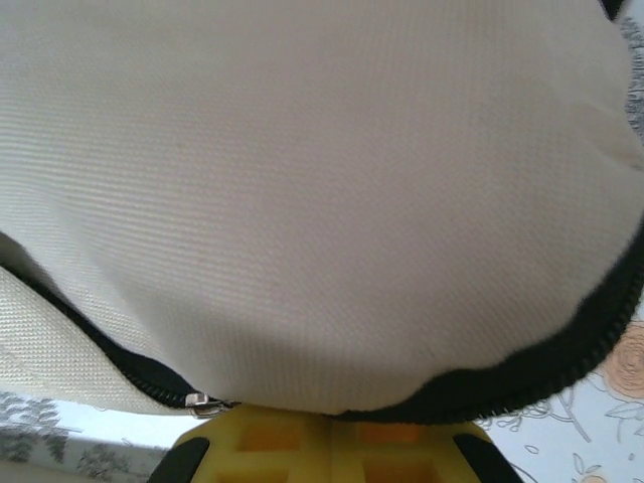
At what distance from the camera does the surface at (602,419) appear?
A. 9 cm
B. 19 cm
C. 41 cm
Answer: B.
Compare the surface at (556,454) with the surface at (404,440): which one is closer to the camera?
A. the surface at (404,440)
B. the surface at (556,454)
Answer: A.
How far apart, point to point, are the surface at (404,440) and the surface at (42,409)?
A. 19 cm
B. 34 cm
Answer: A.
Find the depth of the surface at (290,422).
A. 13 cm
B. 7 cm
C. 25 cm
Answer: B.
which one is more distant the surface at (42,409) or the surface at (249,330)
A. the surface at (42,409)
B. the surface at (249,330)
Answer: A.
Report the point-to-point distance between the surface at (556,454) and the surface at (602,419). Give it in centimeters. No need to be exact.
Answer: 3 cm
